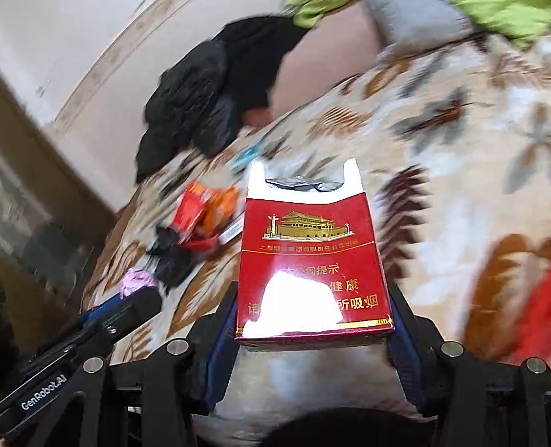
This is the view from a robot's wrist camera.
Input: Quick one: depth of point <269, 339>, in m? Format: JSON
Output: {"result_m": 0.095}
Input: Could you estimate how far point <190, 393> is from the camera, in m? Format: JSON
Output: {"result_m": 0.069}
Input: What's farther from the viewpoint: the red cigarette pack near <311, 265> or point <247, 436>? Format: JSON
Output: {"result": "point <247, 436>"}
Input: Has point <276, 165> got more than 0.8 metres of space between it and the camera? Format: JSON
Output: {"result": false}
